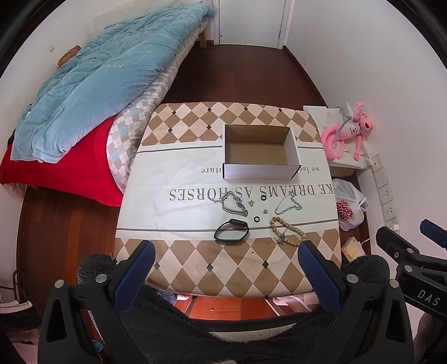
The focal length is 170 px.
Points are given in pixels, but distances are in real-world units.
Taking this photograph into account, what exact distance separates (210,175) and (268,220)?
0.18m

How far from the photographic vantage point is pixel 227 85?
1.32 m

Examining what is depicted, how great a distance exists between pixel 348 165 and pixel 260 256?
74.7 centimetres

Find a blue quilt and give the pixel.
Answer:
(91, 85)

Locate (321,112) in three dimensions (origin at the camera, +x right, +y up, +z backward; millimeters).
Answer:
(592, 430, -879)

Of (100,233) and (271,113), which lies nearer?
(271,113)

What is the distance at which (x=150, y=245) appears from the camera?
10.1cm

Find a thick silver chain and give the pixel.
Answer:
(234, 204)

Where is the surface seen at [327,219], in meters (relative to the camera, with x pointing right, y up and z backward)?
(0.264, -0.094, -0.381)

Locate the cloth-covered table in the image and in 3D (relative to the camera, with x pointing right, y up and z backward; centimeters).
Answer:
(182, 174), at (-10.6, 2.0, -43.8)

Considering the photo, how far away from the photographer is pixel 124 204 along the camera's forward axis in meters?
0.40

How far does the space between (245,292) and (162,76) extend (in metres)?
0.87

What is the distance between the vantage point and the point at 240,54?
5.422 ft

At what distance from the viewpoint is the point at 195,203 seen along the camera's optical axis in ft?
1.32

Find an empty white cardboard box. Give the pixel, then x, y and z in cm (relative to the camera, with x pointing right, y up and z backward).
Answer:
(261,170), at (8.6, 2.8, -38.8)

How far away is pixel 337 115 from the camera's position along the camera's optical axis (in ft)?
2.84

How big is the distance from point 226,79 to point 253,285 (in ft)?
5.08

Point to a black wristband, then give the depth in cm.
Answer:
(231, 233), 37.2 cm

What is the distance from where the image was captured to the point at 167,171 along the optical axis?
0.44m

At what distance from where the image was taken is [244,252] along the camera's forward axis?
353 mm

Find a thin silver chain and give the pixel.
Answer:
(289, 205)

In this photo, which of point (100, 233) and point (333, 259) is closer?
point (333, 259)
